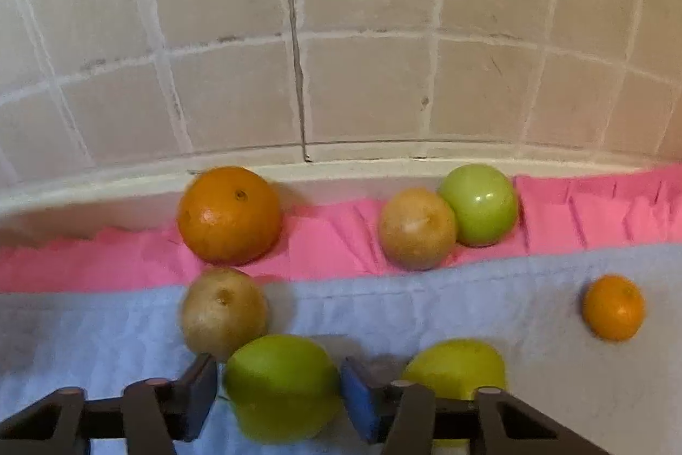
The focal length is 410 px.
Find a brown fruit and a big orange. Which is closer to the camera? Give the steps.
Brown fruit: pixel (224, 311), depth ≈ 18.3 cm
Big orange: pixel (229, 213), depth ≈ 21.2 cm
Comparison: 18.3 < 21.2
Answer: brown fruit
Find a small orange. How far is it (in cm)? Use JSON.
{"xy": [613, 308], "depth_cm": 16.9}
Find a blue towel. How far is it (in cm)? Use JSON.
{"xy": [9, 345], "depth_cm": 21.0}
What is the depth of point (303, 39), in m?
0.179
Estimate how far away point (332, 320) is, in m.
0.213
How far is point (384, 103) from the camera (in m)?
0.206
